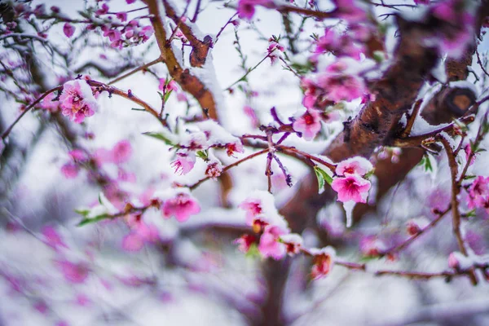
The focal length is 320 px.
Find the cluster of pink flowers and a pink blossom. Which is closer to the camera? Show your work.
Cluster of pink flowers: at (278, 235), depth ≈ 28.8 cm
Pink blossom: at (338, 45), depth ≈ 22.3 cm
Comparison: 22.3 < 28.8
Closer to the camera: pink blossom
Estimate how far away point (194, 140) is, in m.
0.248
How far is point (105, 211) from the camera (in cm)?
25.7
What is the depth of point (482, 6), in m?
0.181
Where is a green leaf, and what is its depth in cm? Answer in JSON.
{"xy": [92, 220], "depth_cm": 25.3}
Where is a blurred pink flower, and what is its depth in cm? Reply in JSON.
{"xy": [77, 101], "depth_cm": 31.1}
